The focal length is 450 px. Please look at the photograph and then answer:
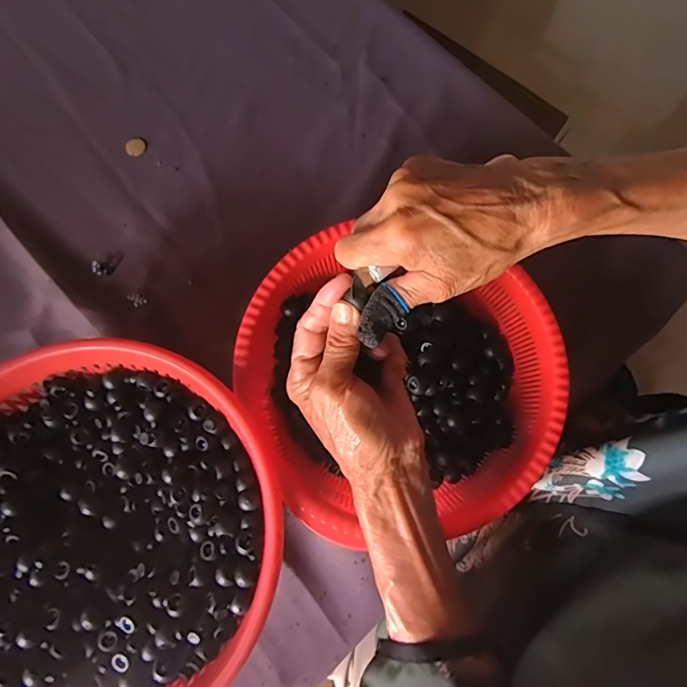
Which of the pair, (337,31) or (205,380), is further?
(337,31)

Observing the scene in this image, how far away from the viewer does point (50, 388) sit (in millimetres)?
338

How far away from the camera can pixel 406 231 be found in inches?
9.09

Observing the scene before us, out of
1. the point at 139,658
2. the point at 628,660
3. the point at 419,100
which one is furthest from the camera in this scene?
the point at 419,100

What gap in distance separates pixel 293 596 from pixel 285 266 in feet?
0.871

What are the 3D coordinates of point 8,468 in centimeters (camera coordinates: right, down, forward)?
(-23.4, 8.7, 31.7)

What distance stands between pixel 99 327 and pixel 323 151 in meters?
0.277

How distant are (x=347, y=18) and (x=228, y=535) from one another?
1.748 ft

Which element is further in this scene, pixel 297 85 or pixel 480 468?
pixel 297 85

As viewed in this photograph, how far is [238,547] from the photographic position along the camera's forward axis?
0.994ft

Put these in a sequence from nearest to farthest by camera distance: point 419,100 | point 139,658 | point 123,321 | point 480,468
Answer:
point 139,658 < point 480,468 < point 123,321 < point 419,100

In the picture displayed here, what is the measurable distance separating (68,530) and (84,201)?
1.021 feet

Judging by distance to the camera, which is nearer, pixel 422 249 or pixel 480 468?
pixel 422 249

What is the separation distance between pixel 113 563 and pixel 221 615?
88mm

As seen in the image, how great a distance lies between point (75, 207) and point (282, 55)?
0.900 ft

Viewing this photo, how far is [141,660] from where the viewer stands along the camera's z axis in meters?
0.289

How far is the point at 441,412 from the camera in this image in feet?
1.164

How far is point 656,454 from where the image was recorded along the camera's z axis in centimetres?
25.1

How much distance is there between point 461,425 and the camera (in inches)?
14.08

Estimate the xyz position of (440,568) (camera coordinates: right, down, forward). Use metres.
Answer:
(0.058, 0.134, 0.270)

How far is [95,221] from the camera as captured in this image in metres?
0.447

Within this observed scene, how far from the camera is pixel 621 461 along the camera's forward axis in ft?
0.880

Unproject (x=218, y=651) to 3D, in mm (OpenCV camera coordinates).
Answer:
(-82, 201, 297)
